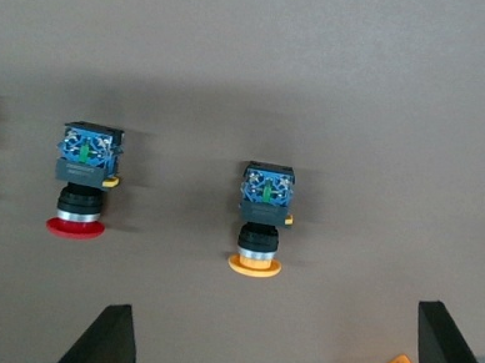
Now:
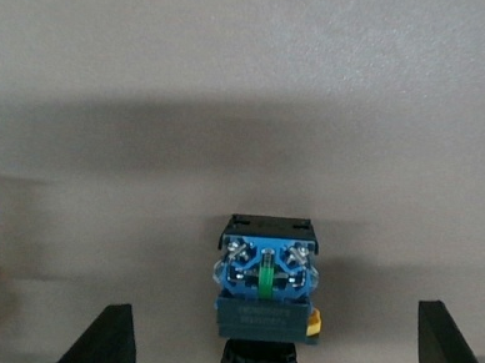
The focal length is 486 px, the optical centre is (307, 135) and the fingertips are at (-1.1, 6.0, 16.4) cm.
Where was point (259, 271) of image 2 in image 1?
[264, 189]
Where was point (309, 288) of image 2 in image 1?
[288, 199]
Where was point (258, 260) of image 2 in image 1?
[263, 183]
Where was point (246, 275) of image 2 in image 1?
[257, 190]
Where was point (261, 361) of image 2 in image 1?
[260, 234]
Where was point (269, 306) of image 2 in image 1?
[267, 206]
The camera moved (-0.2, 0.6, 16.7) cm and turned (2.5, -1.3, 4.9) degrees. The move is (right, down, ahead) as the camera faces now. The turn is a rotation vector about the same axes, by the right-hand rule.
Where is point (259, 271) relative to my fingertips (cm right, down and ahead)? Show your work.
Same point in image 1: (264, 189)
Lens distortion: small
Corrected for the turn = (264, 189) rotated by (-2.5, 1.3, -4.9) degrees = (281, 213)
Shift in y = 213 - 271 = -58 px
Pixels from centre = 213 - 135 = 78 px
Depth = (focal length * move down - pixels from centre * move ahead) / shift = (486 * 0.6 - 78 * 16.7) / (-58) = (291.6 - 1302.6) / (-58) = -1011 / (-58) = 17.4 cm
Right of the camera = (x - centre x) * depth / focal length = (259 - 307) * 17.4 / 486 = -1.7 cm
Down from the camera = (y - centre y) * depth / focal length = (271 - 135) * 17.4 / 486 = 4.9 cm
From the fingertips = (right, down, depth) - fingertips = (-1.7, 4.9, 17.4) - (-1.1, 6.0, 16.4) = (-0.6, -1.1, 1.0) cm
Between the fingers? maybe
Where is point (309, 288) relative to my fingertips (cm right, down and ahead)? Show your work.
Same point in image 1: (288, 199)
Lens distortion: small
Corrected for the turn = (288, 199) rotated by (-2.5, 1.3, -4.9) degrees = (305, 222)
Shift in y = 222 - 288 = -66 px
Pixels from centre = 222 - 135 = 87 px
Depth = (focal length * move down - pixels from centre * move ahead) / shift = (486 * 0.6 - 87 * 16.7) / (-66) = (291.6 - 1452.9) / (-66) = -1161.3 / (-66) = 17.6 cm
Right of the camera = (x - centre x) * depth / focal length = (309 - 307) * 17.6 / 486 = 0.1 cm
Down from the camera = (y - centre y) * depth / focal length = (288 - 135) * 17.6 / 486 = 5.5 cm
From the fingertips = (right, down, depth) - fingertips = (0.1, 5.5, 17.6) - (-1.1, 6.0, 16.4) = (1.2, -0.5, 1.2) cm
Between the fingers? maybe
